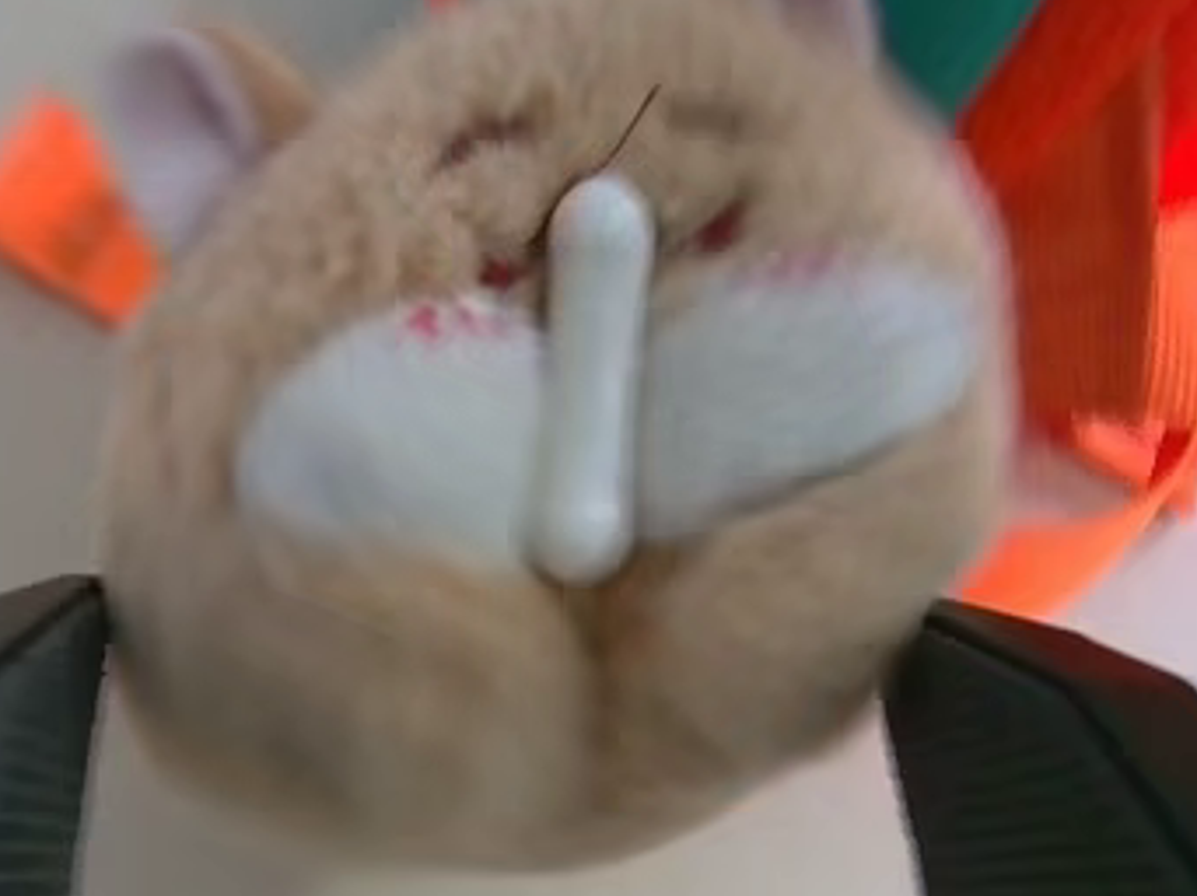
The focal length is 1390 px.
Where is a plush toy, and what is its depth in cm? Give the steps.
Pixel: (551, 481)
Edges: (113, 439), (1002, 361)
Apparent span = sqrt((1002 - 113)^2 + (439 - 361)^2) = 892 px
Actual span: about 6.2 cm
Depth = focal length * actual span / apparent span = 1390 * 6.2 / 892 = 9.7 cm
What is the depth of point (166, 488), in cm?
9.2
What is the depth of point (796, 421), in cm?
9.0
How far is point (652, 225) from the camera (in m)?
0.094
